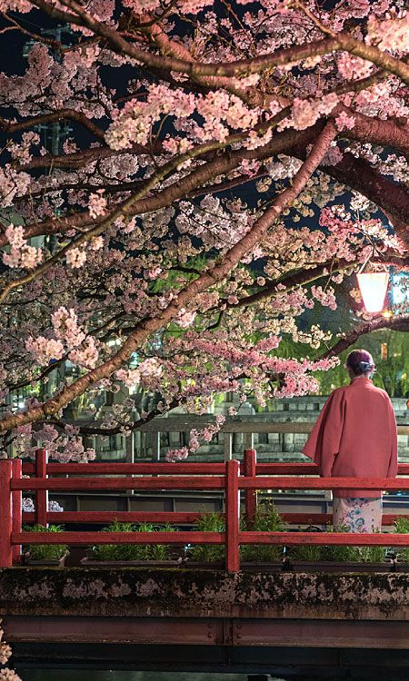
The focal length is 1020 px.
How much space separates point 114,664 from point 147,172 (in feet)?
21.7

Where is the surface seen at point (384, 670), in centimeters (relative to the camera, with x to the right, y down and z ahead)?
(145, 266, 818)

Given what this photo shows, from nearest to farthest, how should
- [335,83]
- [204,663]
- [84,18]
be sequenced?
[84,18], [204,663], [335,83]

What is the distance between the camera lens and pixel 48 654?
8.24 meters

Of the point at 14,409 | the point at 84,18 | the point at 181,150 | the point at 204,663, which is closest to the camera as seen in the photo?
the point at 84,18

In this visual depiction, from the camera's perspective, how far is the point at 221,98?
6520 millimetres

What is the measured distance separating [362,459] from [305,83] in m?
3.58

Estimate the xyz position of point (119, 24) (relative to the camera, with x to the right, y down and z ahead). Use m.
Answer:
(-0.59, -2.18, 7.02)

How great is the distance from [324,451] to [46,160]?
338 cm

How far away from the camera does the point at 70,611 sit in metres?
8.02

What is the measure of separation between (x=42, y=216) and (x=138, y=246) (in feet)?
5.11

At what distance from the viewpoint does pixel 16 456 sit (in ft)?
53.2

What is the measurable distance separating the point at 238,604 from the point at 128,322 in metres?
7.70

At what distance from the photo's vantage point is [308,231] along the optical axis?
42.5ft

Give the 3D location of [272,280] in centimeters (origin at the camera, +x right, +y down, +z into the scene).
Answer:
(84, -75, 1268)

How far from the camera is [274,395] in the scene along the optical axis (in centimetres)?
1425

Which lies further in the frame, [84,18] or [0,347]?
[0,347]

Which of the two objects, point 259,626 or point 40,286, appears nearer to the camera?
point 259,626

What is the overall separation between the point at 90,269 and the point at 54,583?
246 inches

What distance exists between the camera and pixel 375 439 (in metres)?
8.61

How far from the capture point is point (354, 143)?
9.59 meters

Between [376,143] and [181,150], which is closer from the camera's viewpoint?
[181,150]

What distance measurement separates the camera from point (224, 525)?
26.8 feet
